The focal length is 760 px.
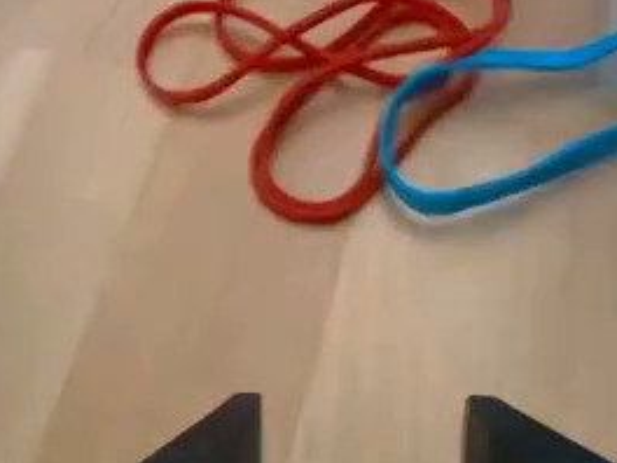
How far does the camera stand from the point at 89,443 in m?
0.14

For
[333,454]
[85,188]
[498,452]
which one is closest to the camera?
[498,452]

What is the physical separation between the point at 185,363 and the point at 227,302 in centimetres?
1.5

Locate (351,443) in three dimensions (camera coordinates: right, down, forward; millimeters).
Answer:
(8, 41, 143)

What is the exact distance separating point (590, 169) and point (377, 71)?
53mm

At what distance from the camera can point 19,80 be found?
184 millimetres

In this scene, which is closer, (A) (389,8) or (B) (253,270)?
(B) (253,270)

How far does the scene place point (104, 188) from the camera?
0.17 m

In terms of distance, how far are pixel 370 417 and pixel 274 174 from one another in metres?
0.06

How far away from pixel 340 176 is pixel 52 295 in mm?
67

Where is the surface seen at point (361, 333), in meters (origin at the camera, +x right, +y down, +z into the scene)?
(0.011, 0.021, 0.153)

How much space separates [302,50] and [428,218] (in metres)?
0.05

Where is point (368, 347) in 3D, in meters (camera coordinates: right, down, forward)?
(0.012, 0.024, 0.152)

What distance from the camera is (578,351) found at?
0.15 meters

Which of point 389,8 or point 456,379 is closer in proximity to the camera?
point 456,379

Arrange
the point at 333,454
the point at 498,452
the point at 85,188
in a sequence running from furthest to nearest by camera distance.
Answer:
the point at 85,188, the point at 333,454, the point at 498,452

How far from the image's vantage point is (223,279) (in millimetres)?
159

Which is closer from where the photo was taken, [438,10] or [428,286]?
[428,286]

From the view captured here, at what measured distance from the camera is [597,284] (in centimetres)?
15.7

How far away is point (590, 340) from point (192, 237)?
0.09 meters

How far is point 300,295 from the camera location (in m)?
0.16

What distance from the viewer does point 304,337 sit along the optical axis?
15.3 cm

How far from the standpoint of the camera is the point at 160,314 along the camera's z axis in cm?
15.6
